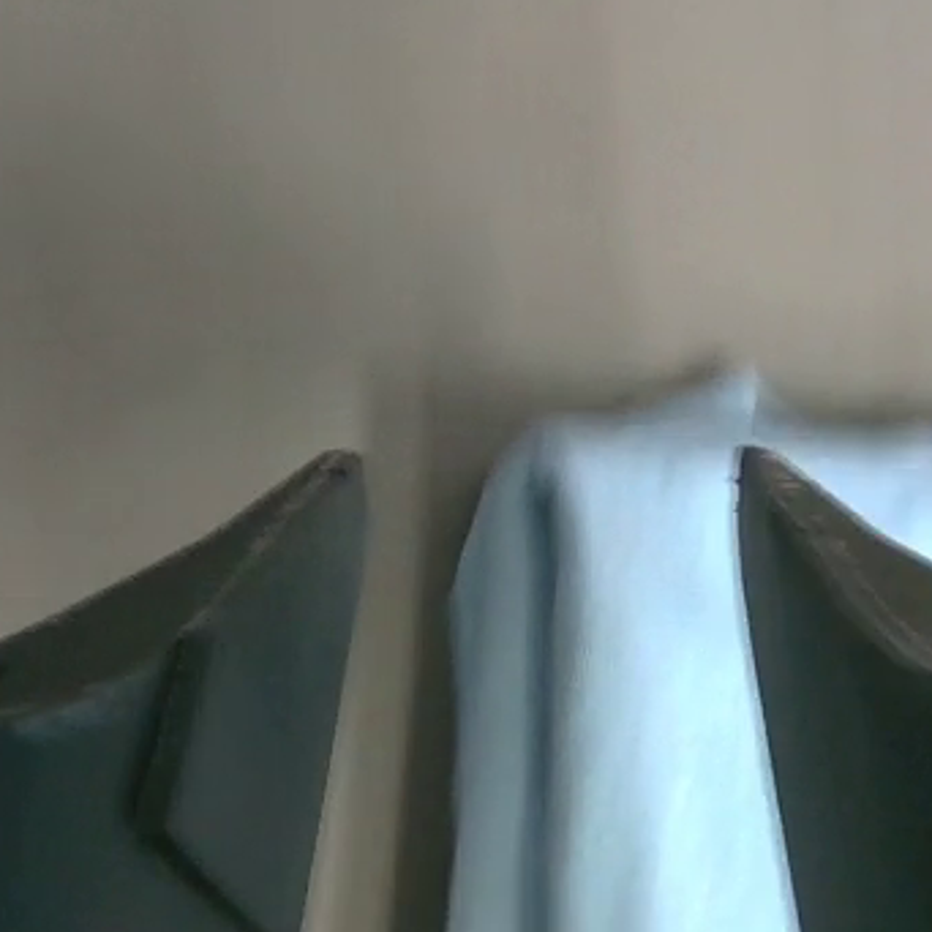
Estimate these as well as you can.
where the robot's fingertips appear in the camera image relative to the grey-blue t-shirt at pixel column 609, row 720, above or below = above
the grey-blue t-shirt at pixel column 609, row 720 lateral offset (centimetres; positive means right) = 1
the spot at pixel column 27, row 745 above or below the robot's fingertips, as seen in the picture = below
